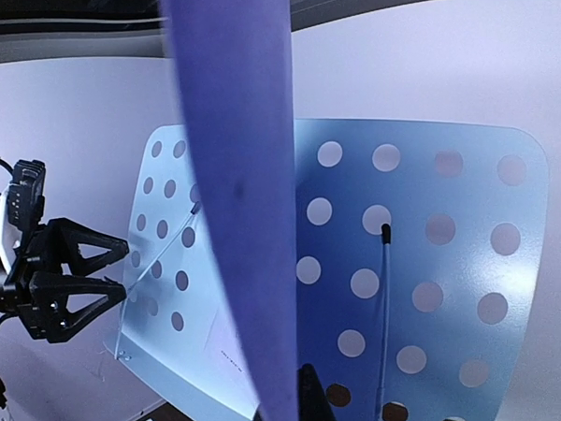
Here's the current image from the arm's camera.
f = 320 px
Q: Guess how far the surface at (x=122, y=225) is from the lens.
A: About 28.5 inches.
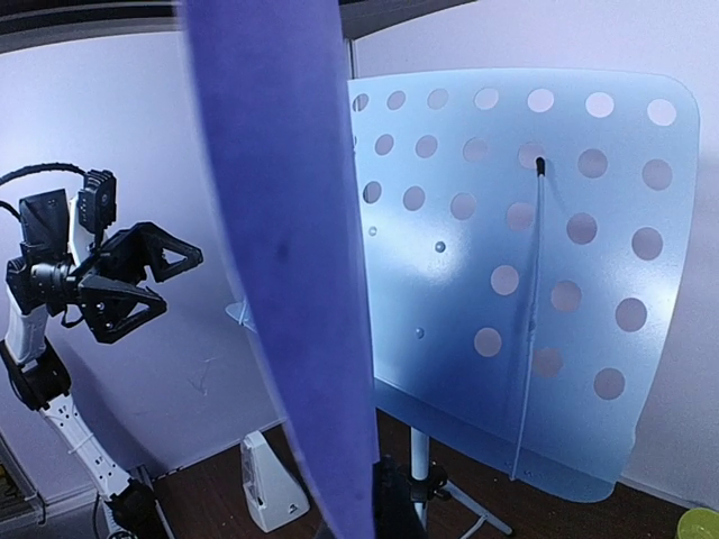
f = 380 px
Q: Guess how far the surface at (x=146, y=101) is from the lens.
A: About 24.5 inches.
